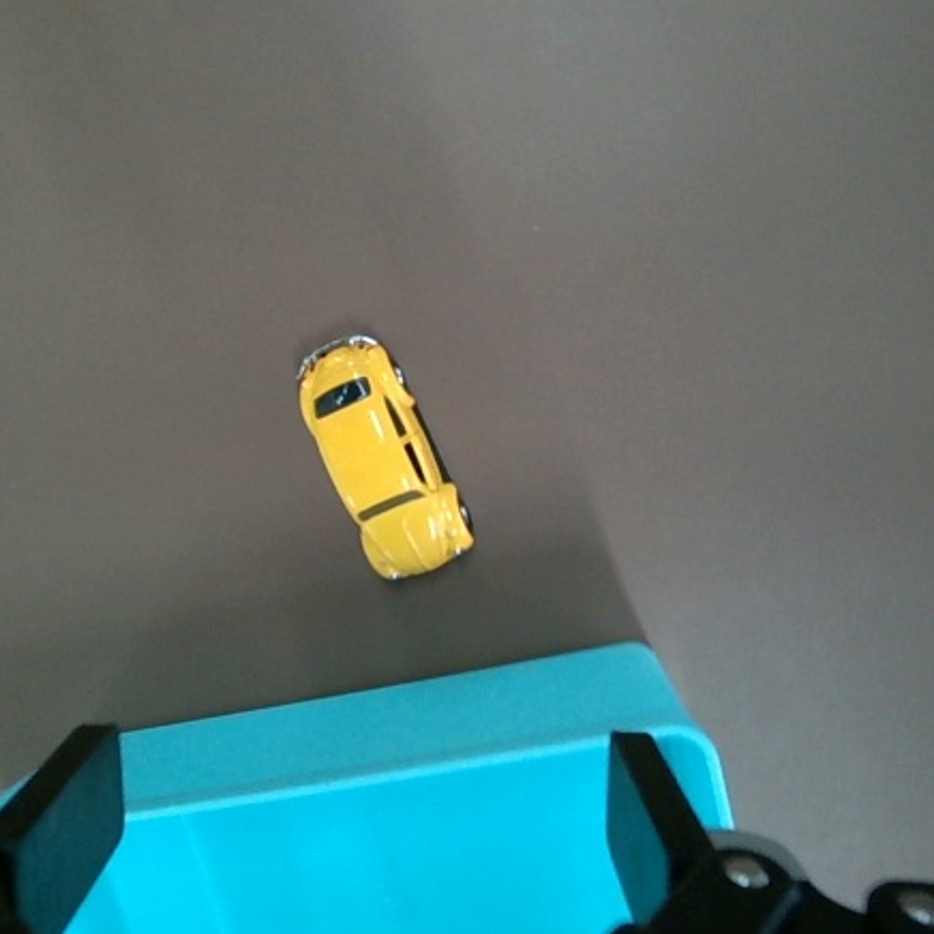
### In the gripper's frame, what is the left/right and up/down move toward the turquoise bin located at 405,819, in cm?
0.2cm to the right / 15.2cm down.

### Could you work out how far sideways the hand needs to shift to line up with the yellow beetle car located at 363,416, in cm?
1.4cm to the left.

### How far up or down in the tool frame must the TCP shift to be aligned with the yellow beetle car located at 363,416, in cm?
5.1cm up.

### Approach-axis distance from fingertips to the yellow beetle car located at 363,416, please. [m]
0.191m.

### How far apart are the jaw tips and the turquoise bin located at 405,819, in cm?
27.5cm.

